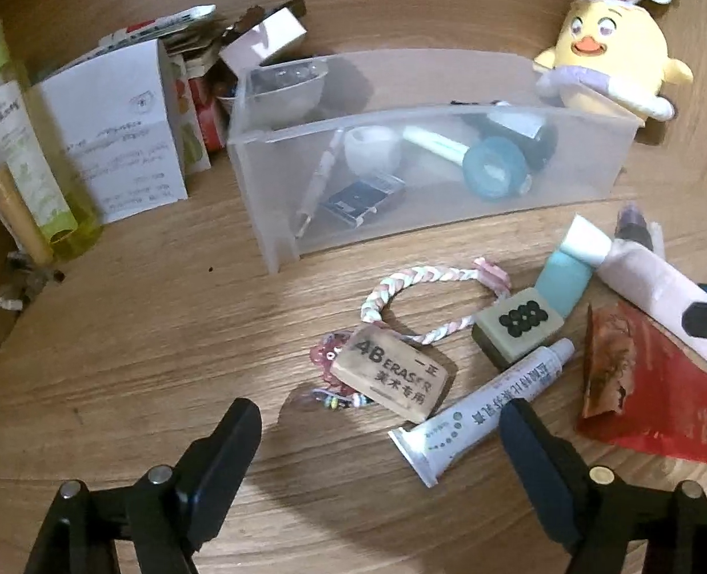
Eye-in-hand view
[request] What is the distance between the surface at <561, 101> and the surface at <414, 141>, measured point to point? No need to be exact. Don't use digits.
[reply] nineteen centimetres
[request] What depth would a depth sensor at the camera report for the surface at <347, 412>? No need to be exact. Don't use digits.
[reply] thirteen centimetres
[request] In this picture, how far from the camera is the surface at <342, 119>? No need to be exact. Don't use digits.
[reply] fourteen centimetres
